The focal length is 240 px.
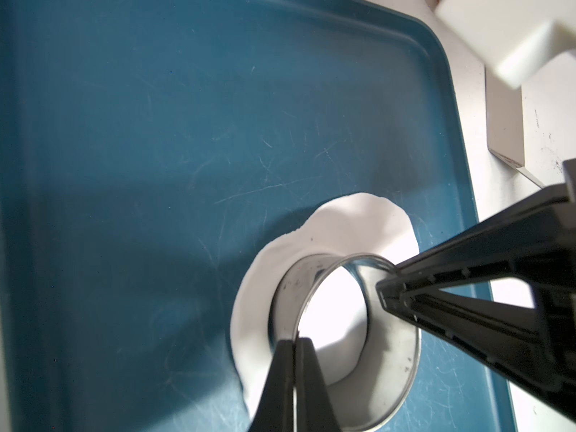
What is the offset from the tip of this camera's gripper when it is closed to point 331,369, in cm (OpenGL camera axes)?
(1.8, -2.6, -3.0)

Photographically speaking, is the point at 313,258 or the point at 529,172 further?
the point at 529,172

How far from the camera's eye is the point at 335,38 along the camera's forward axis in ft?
0.49

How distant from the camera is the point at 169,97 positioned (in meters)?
0.11

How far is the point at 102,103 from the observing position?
0.10m

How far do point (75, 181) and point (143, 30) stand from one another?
68mm

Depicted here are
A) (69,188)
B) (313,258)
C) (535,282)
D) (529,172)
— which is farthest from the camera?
(529,172)

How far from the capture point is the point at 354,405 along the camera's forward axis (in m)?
0.12

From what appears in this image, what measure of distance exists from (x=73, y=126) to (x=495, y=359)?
181mm

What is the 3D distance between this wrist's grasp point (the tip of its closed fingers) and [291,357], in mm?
16

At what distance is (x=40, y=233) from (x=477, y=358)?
0.17 metres

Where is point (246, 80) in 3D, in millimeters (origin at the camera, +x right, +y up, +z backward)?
(-21, 65, -125)

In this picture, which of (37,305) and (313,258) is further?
(313,258)

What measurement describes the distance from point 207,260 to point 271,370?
2.12 inches

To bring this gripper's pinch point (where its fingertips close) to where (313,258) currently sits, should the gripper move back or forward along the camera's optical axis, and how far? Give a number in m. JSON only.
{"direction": "forward", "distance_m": 0.030}

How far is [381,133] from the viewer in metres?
0.16

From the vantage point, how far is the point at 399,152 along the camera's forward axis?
0.16 metres

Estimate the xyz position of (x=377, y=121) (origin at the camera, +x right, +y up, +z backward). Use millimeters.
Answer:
(59, 59, -158)

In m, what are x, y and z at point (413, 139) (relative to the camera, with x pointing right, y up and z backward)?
(0.091, 0.052, -0.171)

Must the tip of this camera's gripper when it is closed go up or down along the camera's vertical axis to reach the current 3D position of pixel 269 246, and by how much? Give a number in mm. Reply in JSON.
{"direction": "up", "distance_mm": 35}

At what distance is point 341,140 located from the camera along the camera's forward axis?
145mm

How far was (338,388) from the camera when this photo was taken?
12.4 cm

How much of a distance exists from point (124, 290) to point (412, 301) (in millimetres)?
125

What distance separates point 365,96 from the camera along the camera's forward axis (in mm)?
156

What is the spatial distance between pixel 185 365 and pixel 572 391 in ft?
0.45

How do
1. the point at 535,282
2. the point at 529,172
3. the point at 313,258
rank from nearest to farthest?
the point at 535,282
the point at 313,258
the point at 529,172
